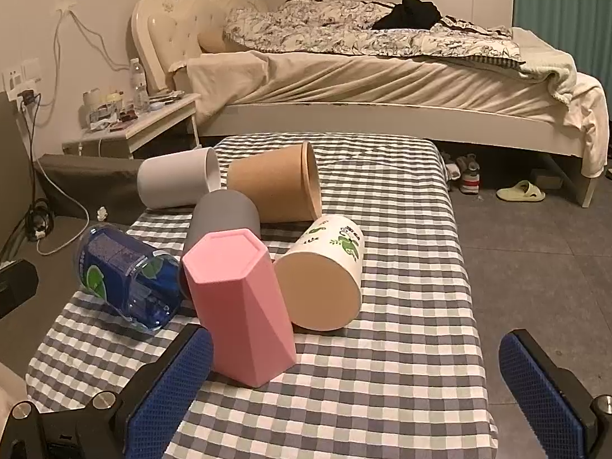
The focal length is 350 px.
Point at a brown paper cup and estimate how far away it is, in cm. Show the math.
Pixel: (275, 186)
Edges: (266, 151), (282, 223)
Size in the image = sqrt((282 - 266)^2 + (223 - 151)^2) = 74 px
Real size: about 7.5 cm
Depth = focal length * real size / size in the image = 350 * 7.5 / 74 = 35.5 cm
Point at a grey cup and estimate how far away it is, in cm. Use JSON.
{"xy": [224, 217], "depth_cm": 27.0}
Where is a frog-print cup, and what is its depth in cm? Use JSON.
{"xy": [325, 273], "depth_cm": 22.9}
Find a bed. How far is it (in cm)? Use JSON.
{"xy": [386, 77], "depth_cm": 122.6}
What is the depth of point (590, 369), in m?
0.72
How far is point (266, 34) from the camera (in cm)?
140.7
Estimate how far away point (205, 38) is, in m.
1.49
